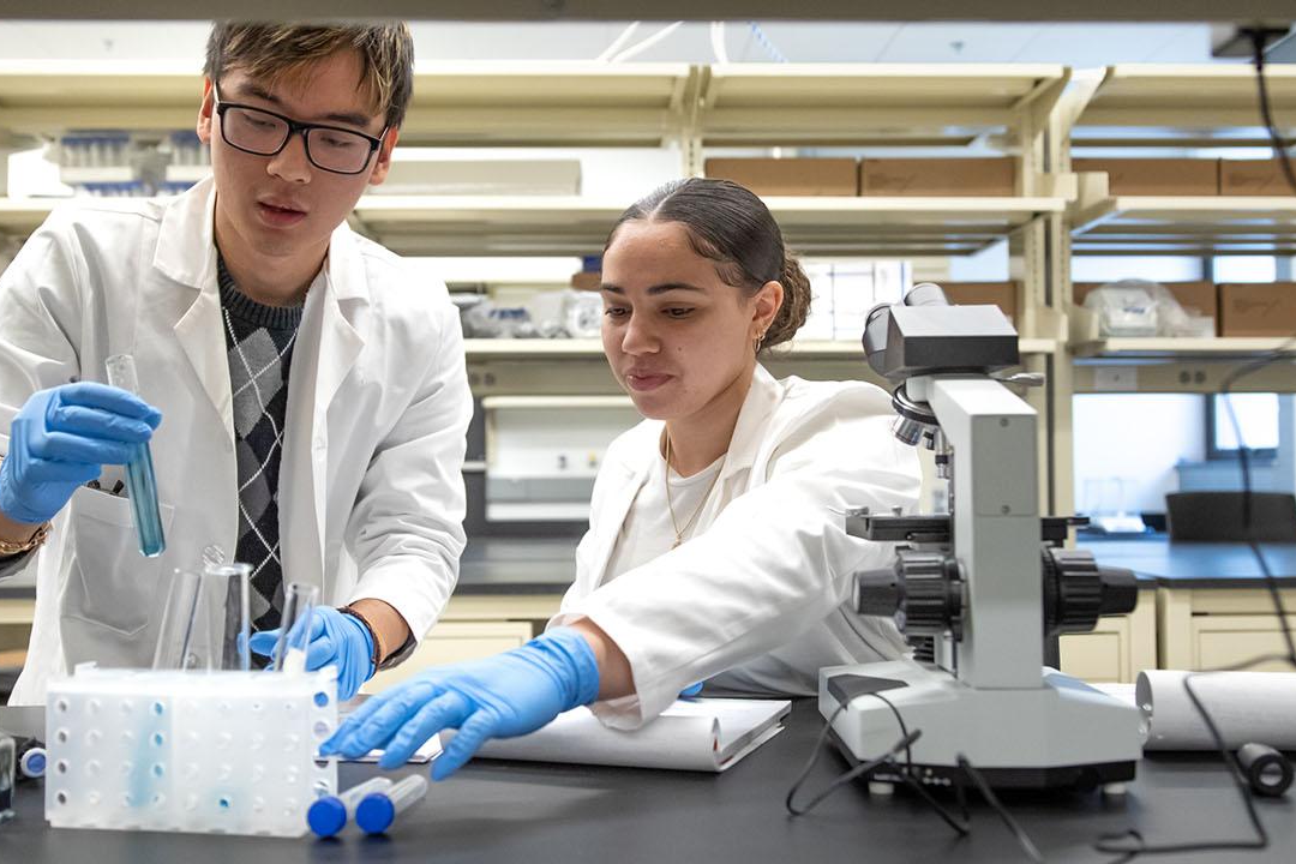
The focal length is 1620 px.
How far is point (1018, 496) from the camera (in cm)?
100.1
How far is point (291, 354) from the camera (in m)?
1.648
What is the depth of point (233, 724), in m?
0.950
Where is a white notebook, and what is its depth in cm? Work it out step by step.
Position in the image: (657, 738)
Edge pixels: (477, 757), (784, 726)
Size in pixels = sqrt((784 - 477)**2 + (757 - 726)**2) = 309 px
Physical size ~ 21.6 cm
Depth = focal length * physical size / size in pixels = 1620 * 21.6 / 309 = 113.2 cm
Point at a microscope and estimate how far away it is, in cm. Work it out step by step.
Position in the image: (978, 585)
Edge pixels: (931, 285), (1005, 784)
Size in pixels = sqrt((1005 - 931)**2 + (784 - 285)**2) = 504 px
Physical size ~ 31.7 cm
Depth = focal length * physical size / size in pixels = 1620 * 31.7 / 504 = 101.9 cm
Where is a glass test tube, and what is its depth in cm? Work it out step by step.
Position in the image: (138, 467)
Edge pixels: (119, 354), (154, 556)
Size in pixels = sqrt((154 - 119)**2 + (556 - 354)**2) = 205 px
Physical size ~ 15.1 cm
Depth = focal length * physical size / size in pixels = 1620 * 15.1 / 205 = 119.3 cm
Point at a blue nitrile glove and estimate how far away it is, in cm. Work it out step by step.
Position in the image: (474, 701)
Edge pixels: (321, 751), (598, 661)
Size in pixels = sqrt((598 - 321)**2 + (751 - 661)**2) = 291 px
Physical size ~ 19.5 cm
Depth = focal length * physical size / size in pixels = 1620 * 19.5 / 291 = 108.6 cm
